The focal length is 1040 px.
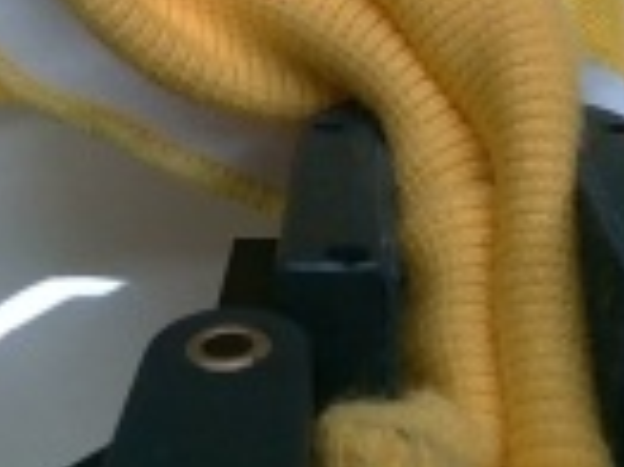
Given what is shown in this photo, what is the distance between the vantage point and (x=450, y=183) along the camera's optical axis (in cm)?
9.8

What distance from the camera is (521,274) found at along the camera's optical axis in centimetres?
9.1

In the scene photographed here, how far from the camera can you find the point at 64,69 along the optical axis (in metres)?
0.119

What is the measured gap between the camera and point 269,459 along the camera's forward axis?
0.063 metres

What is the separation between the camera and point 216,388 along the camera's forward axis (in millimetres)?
70

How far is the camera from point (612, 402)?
82 mm

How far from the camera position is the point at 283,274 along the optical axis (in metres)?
0.080

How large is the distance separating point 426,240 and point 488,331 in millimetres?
10

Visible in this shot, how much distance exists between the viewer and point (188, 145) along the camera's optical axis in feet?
0.412

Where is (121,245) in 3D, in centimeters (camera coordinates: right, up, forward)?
(-3.9, -0.2, 21.9)

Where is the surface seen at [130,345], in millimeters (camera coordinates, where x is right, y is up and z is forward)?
(-36, -22, 212)

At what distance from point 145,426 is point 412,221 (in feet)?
0.128

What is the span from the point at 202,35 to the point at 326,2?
0.014m

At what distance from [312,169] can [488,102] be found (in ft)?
0.061

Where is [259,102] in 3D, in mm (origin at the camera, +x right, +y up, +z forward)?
(-6, 14, 112)

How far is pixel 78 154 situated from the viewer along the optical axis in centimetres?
22.5

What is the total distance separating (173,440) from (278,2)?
53mm
